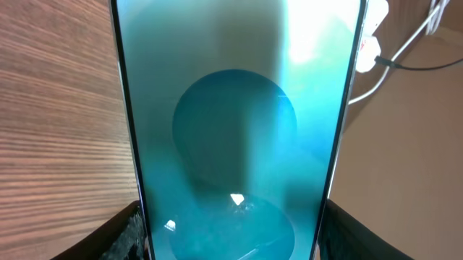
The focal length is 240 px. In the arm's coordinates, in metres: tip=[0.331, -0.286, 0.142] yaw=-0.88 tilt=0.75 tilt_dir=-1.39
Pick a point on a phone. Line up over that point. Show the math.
Phone: pixel (236, 66)
Going straight down, the gripper lands at: (229, 213)
Gap right in the picture ≈ 0.015 m
Gap up in the picture ≈ 0.054 m
Picture right, in the arm's axes = (cos(yaw), sin(yaw)) = (cos(-0.88), sin(-0.88)) = (0.637, -0.771)
Picture up, in the arm's axes = (-sin(yaw), cos(yaw)) = (0.771, 0.637)
Move = gap right × picture right + gap up × picture up = 0.015 × (0.637, -0.771) + 0.054 × (0.771, 0.637) = (0.051, 0.023) m
Target = tip + move = (0.331, -0.286) + (0.051, 0.023) = (0.382, -0.263) m
Distance to move = √(0.051² + 0.023²) = 0.056 m
Lined up before the move (within 0.02 m)? 0.056 ≥ 0.02, so no
